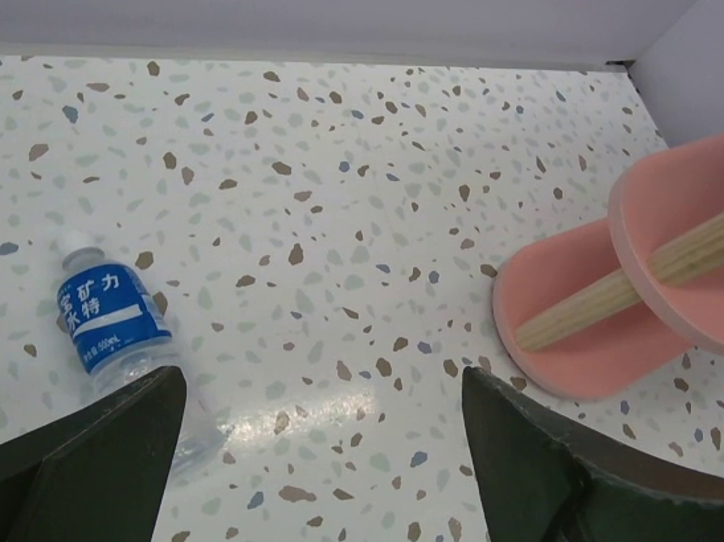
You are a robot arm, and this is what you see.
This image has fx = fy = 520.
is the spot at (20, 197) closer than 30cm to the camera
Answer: no
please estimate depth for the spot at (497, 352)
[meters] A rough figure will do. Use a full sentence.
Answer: The estimated depth of the spot at (497, 352) from the camera is 0.54m.
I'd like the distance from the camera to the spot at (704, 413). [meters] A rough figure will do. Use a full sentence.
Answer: The depth of the spot at (704, 413) is 0.59m.
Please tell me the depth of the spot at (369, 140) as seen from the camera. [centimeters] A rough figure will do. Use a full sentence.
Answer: Looking through the camera, the spot at (369, 140) is about 61cm away.
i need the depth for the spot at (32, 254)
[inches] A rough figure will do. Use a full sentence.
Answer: The spot at (32, 254) sits 17in from the camera.
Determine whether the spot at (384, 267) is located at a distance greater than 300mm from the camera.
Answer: yes
